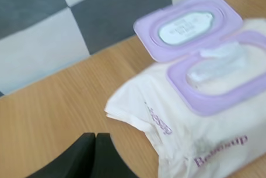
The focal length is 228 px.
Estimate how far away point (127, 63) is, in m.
0.35
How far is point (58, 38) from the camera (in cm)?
32.7
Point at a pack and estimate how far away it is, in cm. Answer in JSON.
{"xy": [222, 118], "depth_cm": 19.4}
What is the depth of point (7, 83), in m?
0.34
